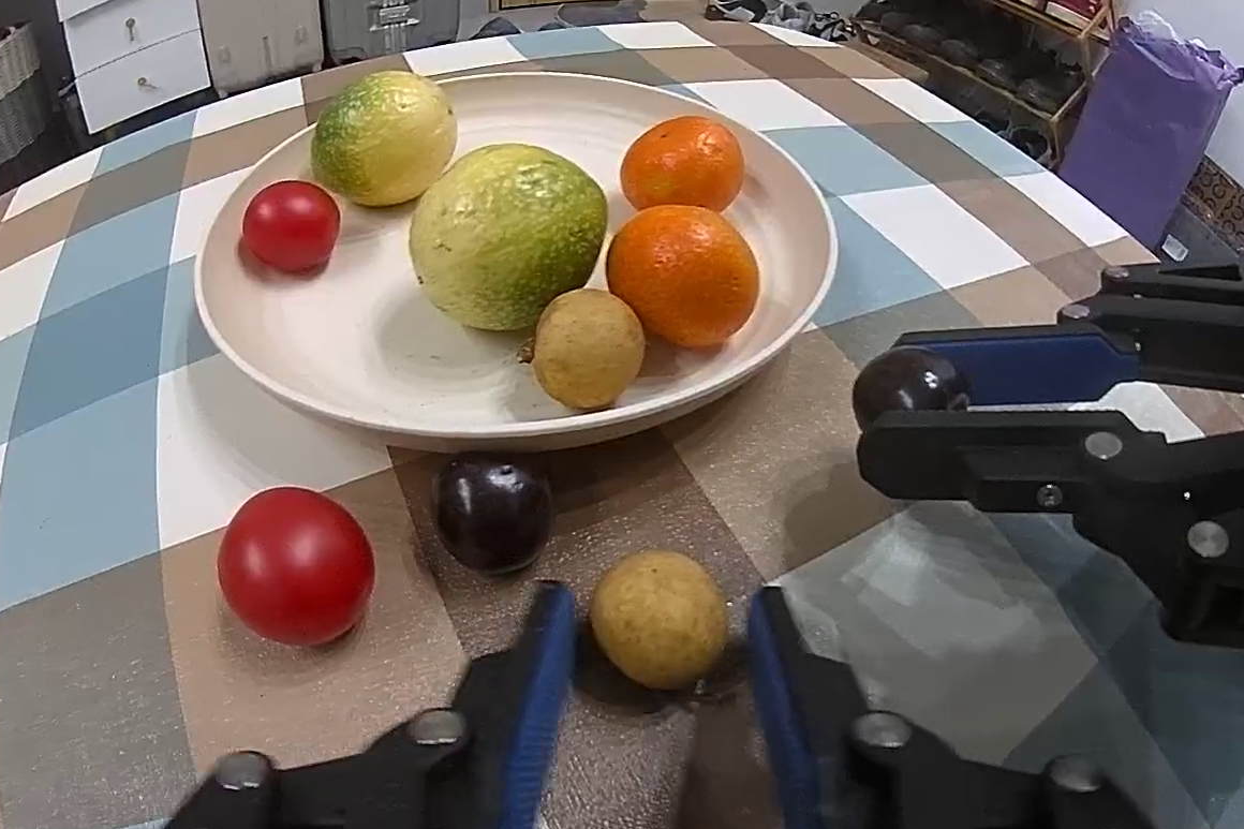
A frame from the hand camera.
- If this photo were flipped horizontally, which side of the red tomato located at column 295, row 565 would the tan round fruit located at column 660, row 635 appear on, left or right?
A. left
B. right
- A
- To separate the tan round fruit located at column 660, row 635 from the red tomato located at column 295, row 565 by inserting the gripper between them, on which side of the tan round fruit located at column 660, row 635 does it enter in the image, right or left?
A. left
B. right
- A
